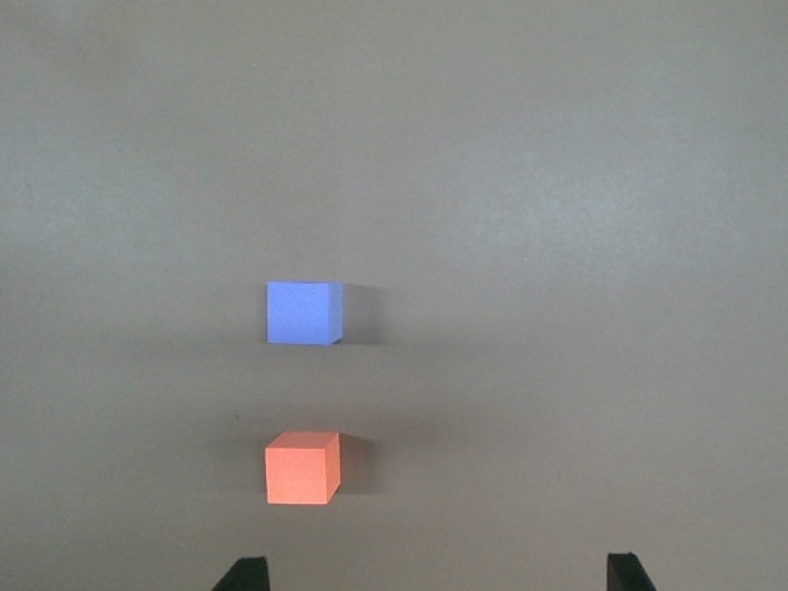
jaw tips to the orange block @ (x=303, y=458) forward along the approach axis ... 41 cm
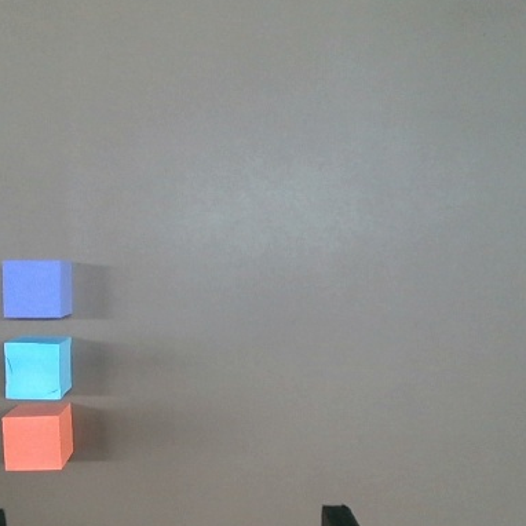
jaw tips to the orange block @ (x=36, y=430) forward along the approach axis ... 40 cm
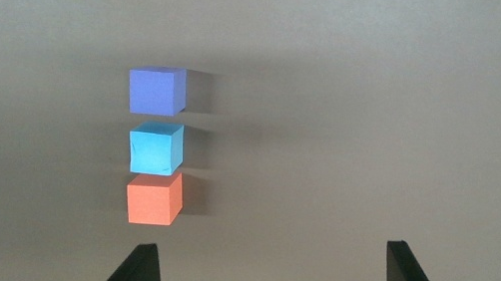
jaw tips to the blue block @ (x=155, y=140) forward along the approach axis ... 38 cm
